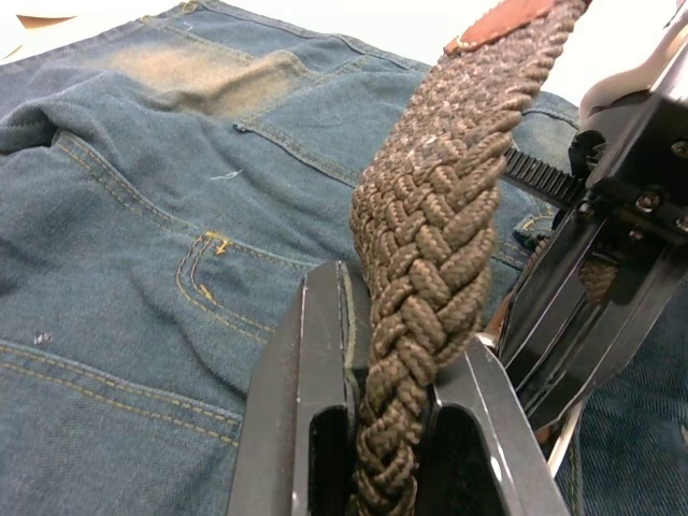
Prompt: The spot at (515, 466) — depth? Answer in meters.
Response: 0.053

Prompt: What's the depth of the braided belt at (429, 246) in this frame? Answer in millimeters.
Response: 61

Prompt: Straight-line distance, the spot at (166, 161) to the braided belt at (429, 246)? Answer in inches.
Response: 8.9

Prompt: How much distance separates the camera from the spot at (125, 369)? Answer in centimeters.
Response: 16.8

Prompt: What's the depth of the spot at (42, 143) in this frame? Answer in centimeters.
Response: 25.1

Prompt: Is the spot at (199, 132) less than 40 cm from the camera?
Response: yes

